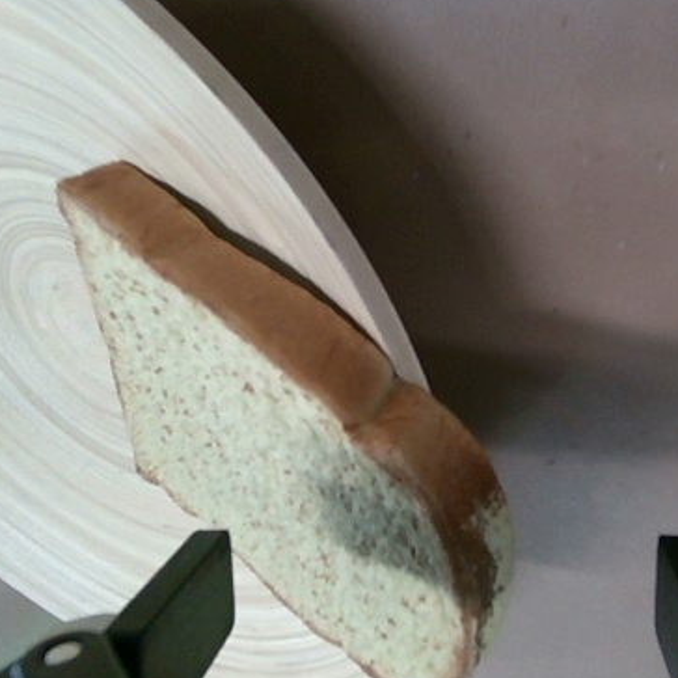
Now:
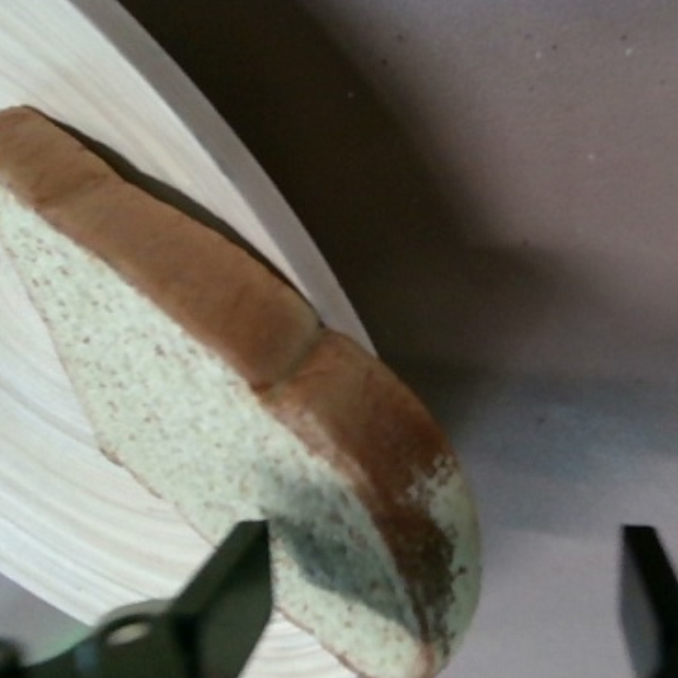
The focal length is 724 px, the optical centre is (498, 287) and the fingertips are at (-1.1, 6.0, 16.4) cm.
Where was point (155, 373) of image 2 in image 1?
[234, 406]
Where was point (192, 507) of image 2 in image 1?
[234, 525]
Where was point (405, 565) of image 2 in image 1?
[461, 582]
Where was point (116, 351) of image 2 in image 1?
[192, 383]
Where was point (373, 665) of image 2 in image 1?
[401, 674]
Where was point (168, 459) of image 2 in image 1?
[220, 481]
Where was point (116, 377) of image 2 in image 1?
[183, 405]
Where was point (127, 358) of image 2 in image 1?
[204, 390]
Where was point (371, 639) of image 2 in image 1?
[405, 649]
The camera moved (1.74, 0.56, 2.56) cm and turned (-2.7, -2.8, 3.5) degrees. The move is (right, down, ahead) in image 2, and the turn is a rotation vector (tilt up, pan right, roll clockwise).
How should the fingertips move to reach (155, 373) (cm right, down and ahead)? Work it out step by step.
In image 1: (234, 406)
Lens distortion: small
With the camera's turn undone = (234, 406) rotated by (2.7, 2.8, -3.5) degrees = (282, 384)
Disparity in x = 282 - 155 = 127 px
Pixels from centre = 282 - 498 = -216 px
Depth = (focal length * move right - pixels from centre * move ahead) / disparity = (724 * 1.74 - (-216) * 2.56) / 127 = (1259.76 - (-552.96)) / 127 = 1812.72 / 127 = 14.3 cm
Right of the camera = (x - centre x) * depth / focal length = (155 - 498) * 14.3 / 724 = -6.8 cm
Down from the camera = (y - centre y) * depth / focal length = (373 - 287) * 14.3 / 724 = 1.7 cm
Offset = (right, down, depth) - fingertips = (-6.8, 1.7, 14.3) - (-1.1, 6.0, 16.4) = (-5.7, -4.3, -2.1) cm
Would closing now pinch that exact spot? no
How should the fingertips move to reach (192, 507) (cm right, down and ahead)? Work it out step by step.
In image 1: (234, 525)
Lens distortion: small
With the camera's turn undone = (234, 525) rotated by (2.7, 2.8, -3.5) degrees = (290, 498)
Disparity in x = 290 - 192 = 98 px
Pixels from centre = 290 - 498 = -208 px
Depth = (focal length * move right - pixels from centre * move ahead) / disparity = (724 * 1.74 - (-208) * 2.56) / 98 = (1259.76 - (-532.48)) / 98 = 1792.24 / 98 = 18.3 cm
Right of the camera = (x - centre x) * depth / focal length = (192 - 498) * 18.3 / 724 = -7.7 cm
Down from the camera = (y - centre y) * depth / focal length = (507 - 287) * 18.3 / 724 = 5.6 cm
Offset = (right, down, depth) - fingertips = (-7.7, 5.6, 18.3) - (-1.1, 6.0, 16.4) = (-6.6, -0.4, 1.9) cm
Would closing now pinch that exact spot? no
